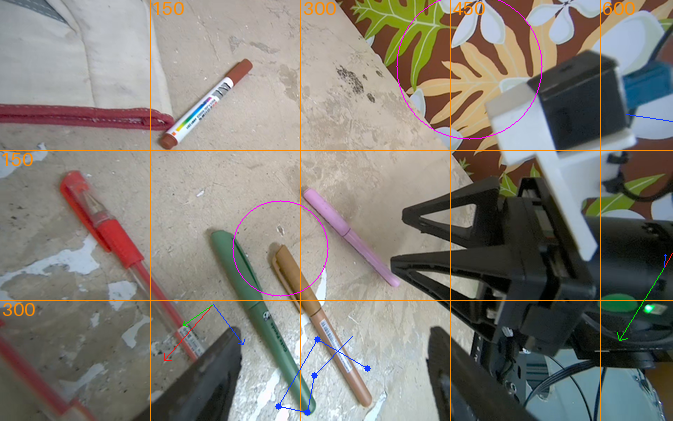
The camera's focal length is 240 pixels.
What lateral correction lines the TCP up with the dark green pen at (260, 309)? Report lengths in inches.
2.0 in to the left
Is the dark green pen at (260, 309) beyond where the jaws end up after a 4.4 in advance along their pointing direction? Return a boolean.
false
